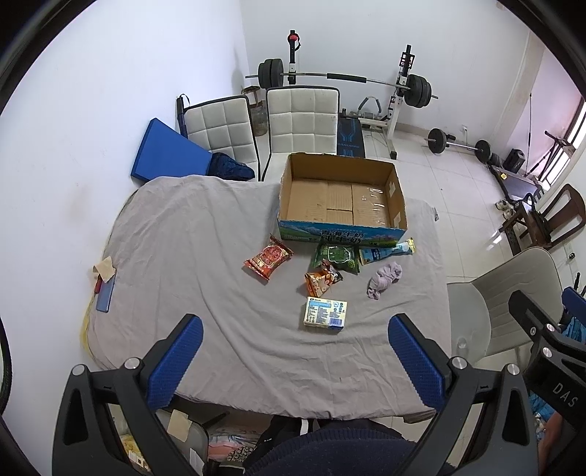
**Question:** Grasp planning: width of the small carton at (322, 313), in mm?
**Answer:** 66 mm, roughly.

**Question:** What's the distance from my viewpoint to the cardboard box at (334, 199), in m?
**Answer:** 0.68 m or so.

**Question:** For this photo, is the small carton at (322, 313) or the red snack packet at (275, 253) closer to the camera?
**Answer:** That would be the small carton.

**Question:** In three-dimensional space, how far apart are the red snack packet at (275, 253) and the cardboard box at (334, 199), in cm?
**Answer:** That's roughly 26 cm.

